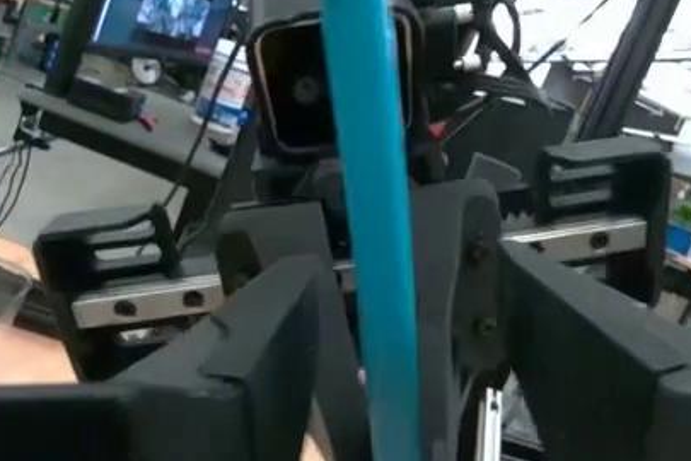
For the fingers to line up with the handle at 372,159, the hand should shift 7 mm left.
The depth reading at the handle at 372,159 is 73 mm.
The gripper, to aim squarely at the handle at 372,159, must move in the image up.
